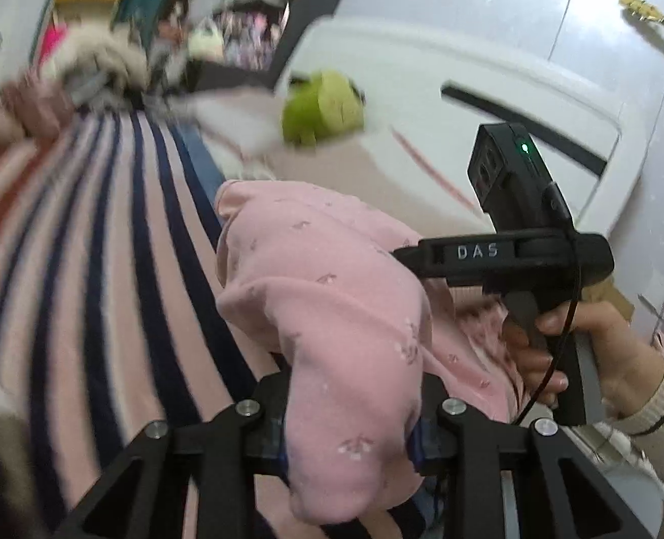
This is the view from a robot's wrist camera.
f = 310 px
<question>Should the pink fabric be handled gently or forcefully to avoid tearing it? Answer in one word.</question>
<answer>Gently</answer>
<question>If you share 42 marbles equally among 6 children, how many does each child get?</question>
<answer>Each child gets 7 marbles.</answer>
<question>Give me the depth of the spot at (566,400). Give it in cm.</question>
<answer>15.4</answer>
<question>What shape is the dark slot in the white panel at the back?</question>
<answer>It is a long, narrow rectangle.</answer>
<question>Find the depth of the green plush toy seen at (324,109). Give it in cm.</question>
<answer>78.5</answer>
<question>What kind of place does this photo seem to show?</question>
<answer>A bedroom, over a bed</answer>
